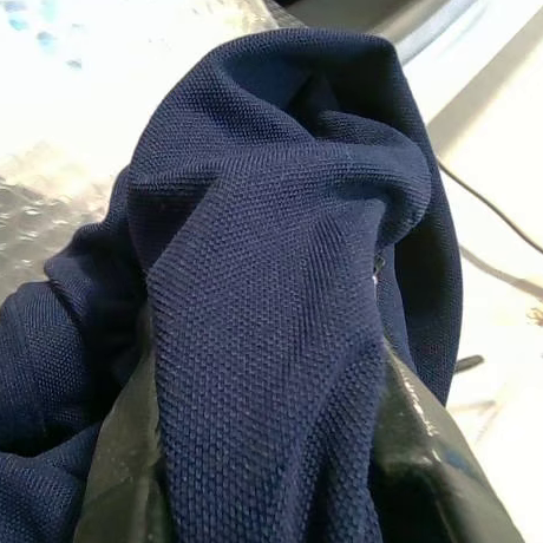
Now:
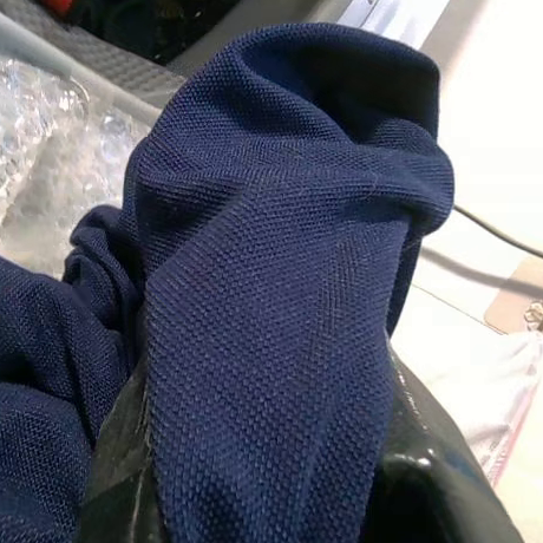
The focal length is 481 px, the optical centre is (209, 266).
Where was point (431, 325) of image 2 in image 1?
hidden
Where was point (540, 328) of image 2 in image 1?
[539, 329]
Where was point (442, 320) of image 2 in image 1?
hidden
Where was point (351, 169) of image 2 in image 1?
on the gripper
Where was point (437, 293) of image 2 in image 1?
hidden
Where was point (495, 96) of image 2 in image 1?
out of view
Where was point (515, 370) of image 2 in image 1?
[510, 361]
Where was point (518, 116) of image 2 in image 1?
out of view
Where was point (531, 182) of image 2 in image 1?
out of view
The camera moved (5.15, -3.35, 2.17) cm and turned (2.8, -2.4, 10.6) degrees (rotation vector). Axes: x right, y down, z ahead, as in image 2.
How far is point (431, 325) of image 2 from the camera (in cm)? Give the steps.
Match in image 1: hidden, so can't triangulate
Depth ≈ 42.0 cm
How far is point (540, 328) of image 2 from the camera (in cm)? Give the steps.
Match in image 1: (539, 329)
Lens distortion: small
With the camera's turn undone = (539, 329) rotated by (-2.8, 2.4, -10.6) degrees = (580, 289)
Parallax in x = 580 − 540 = 40 px
Pixels from centre = 580 − 209 = 371 px
Depth = (focal length × move right − pixels from centre × move ahead) / parallax = (481 × 5.15 − 371 × 2.17) / 40 = (2477.15 − 805.07) / 40 = 1672.08 / 40 = 41.8 cm
